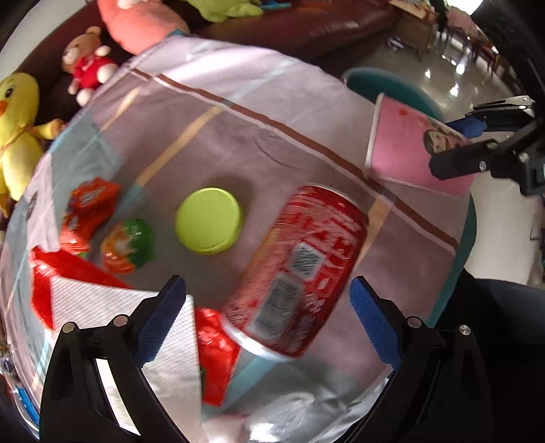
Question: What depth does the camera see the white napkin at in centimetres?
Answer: 11.1 cm

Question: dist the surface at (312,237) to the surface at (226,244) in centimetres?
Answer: 7.2 cm

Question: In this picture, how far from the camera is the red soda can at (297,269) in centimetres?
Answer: 10.4 cm

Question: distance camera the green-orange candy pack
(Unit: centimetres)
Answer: 15.2 cm

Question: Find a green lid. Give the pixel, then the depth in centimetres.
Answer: (208,221), 16.1 cm

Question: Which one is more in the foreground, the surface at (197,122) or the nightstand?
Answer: No nightstand in view, so I can't say.

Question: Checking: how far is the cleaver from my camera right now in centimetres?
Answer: I can't answer that: there isn't a cleaver in the photo.

